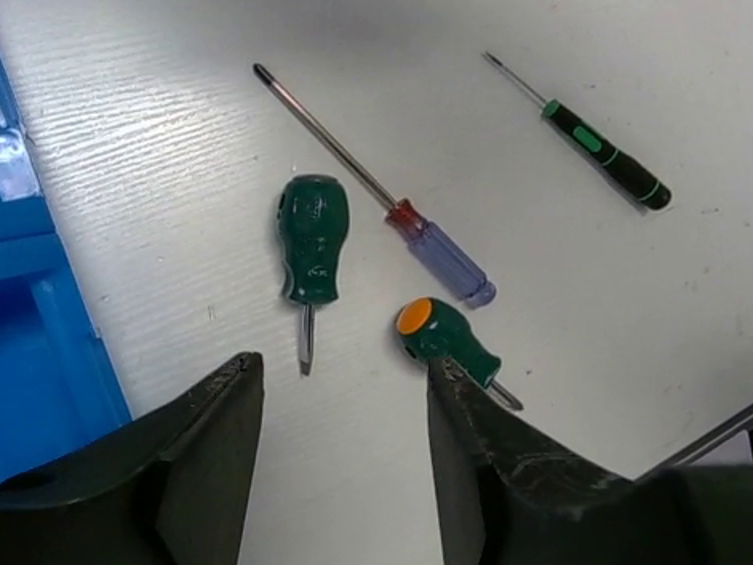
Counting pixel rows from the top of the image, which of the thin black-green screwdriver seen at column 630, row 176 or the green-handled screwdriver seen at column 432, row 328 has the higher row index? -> the green-handled screwdriver
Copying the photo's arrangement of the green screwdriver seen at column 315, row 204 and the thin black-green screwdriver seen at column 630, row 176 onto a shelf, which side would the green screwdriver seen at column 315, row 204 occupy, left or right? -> left
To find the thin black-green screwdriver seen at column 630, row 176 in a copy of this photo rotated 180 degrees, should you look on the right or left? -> left
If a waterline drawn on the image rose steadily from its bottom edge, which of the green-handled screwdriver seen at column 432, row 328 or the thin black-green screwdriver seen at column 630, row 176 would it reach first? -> the green-handled screwdriver
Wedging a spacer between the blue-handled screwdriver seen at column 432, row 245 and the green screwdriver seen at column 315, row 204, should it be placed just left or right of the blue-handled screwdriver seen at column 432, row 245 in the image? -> left
